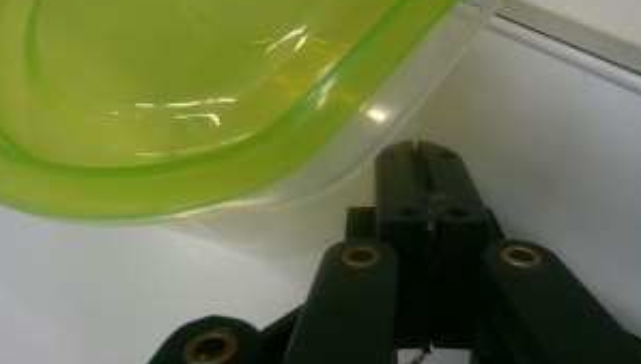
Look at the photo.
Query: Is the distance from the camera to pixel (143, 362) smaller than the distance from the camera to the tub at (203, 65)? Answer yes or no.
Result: yes
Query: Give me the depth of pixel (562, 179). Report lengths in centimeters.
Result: 11.5 cm
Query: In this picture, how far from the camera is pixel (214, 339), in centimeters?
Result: 6.2 cm
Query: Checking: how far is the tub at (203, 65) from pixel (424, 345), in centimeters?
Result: 11.2 cm
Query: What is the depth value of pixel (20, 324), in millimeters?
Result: 132 mm
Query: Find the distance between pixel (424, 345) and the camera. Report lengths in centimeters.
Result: 8.2 cm
